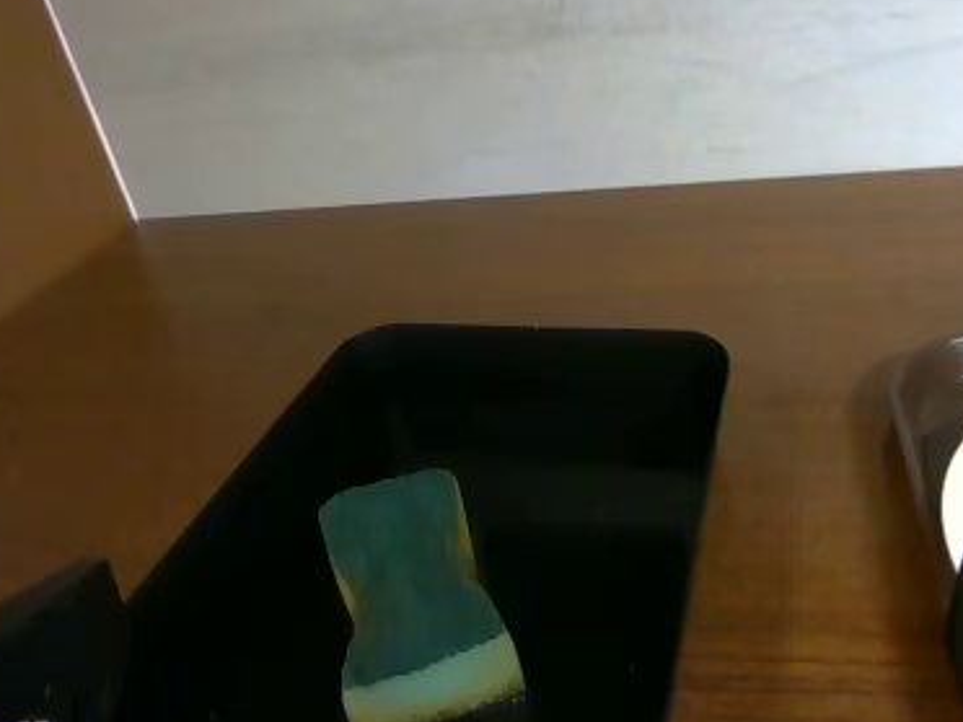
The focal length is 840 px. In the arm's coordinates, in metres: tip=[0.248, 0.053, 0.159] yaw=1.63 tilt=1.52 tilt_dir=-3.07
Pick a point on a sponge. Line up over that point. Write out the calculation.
Sponge: pixel (418, 609)
Going straight down, the gripper lands: below the picture
Error right in the picture ≈ -0.064 m
Error up in the picture ≈ 0.125 m
Picture right, in the arm's axes = (cos(yaw), sin(yaw)) = (cos(1.63), sin(1.63)) = (-0.059, 0.998)
Picture up, in the arm's axes = (-sin(yaw), cos(yaw)) = (-0.998, -0.059)
Move = error right · picture right + error up · picture up = -0.064 · (-0.059, 0.998) + 0.125 · (-0.998, -0.059) = (-0.121, -0.071) m
New position = tip + move = (0.248, 0.053) + (-0.121, -0.071) = (0.127, -0.018) m
Distance to move = √((-0.121)² + (-0.071)²) = 0.140 m
Lined up before moving (within 0.02 m)? 0.140 ≥ 0.02, so no
